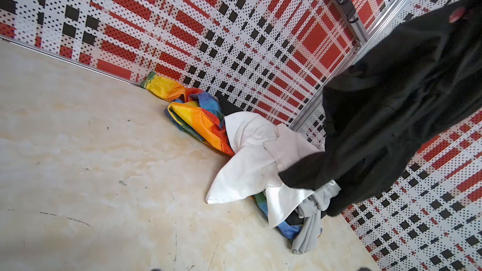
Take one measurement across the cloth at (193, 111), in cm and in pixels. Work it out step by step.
True span: about 22.8 cm
Edges: (142, 82), (225, 129)
Span in the image = sqrt((225 - 142)^2 + (129 - 82)^2) = 95 px
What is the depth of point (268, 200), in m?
0.404
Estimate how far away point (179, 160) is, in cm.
40.5
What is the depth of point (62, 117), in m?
0.310
